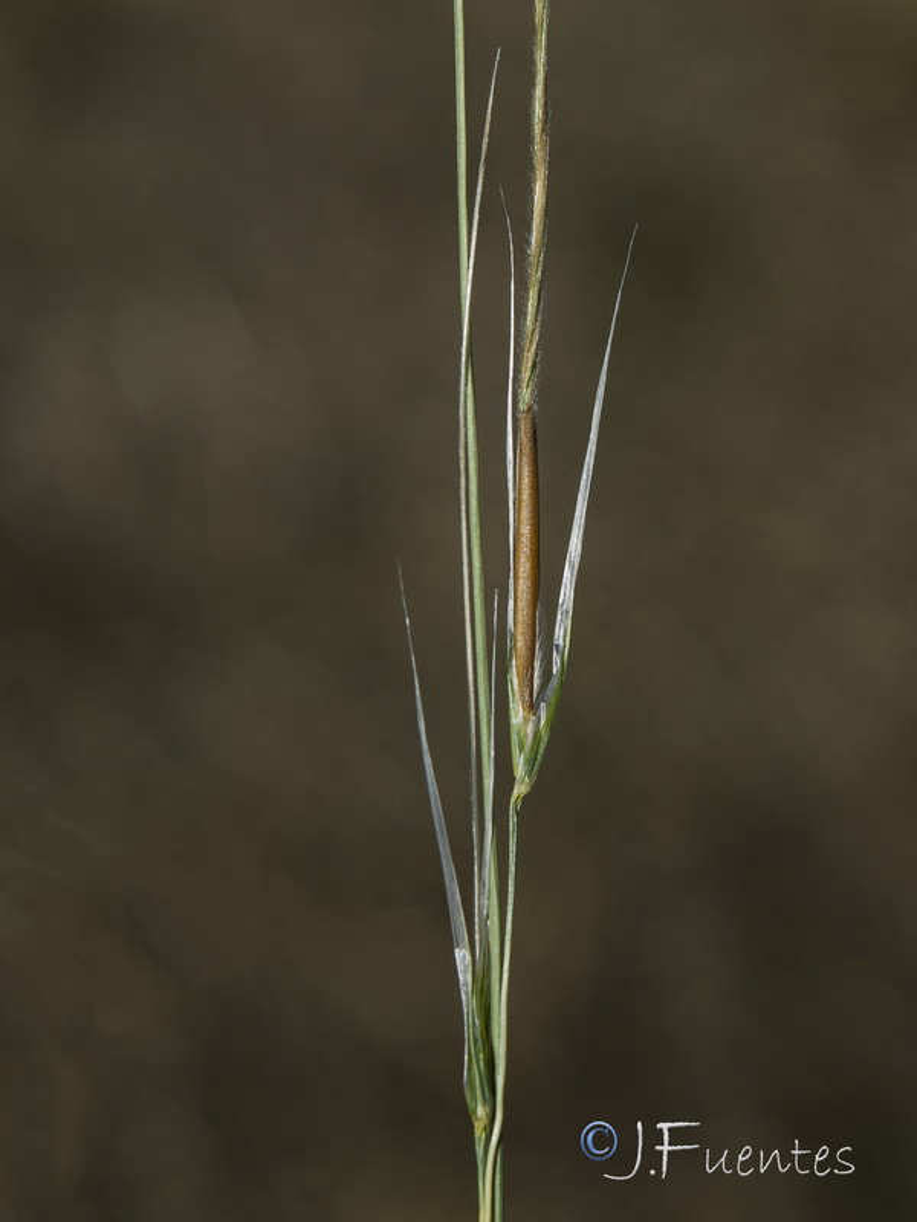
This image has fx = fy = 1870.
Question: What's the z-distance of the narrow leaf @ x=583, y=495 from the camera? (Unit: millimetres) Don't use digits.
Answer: sixty-three millimetres

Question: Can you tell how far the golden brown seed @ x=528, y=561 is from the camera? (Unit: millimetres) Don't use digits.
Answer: sixty millimetres

